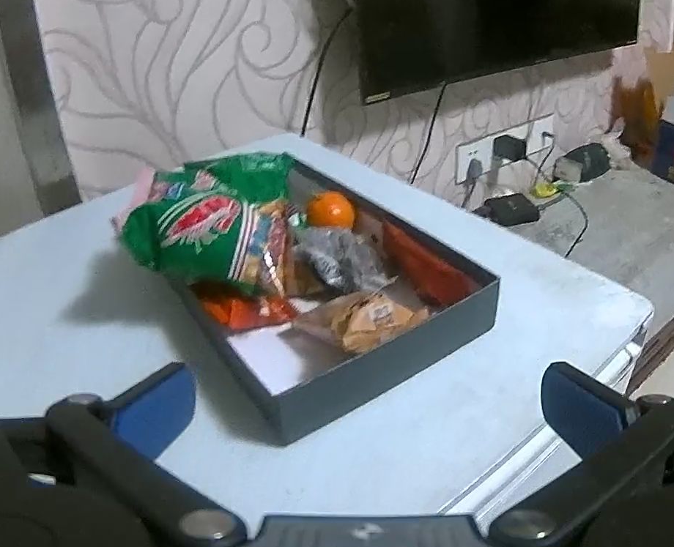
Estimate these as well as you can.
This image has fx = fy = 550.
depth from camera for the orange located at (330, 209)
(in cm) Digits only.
45.3

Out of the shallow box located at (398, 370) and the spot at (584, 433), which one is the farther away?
shallow box located at (398, 370)

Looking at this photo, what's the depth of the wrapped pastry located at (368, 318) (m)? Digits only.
0.323

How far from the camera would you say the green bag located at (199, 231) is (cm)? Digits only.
34.5

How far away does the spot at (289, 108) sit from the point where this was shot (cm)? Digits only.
84.1

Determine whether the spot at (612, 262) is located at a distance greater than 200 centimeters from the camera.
no

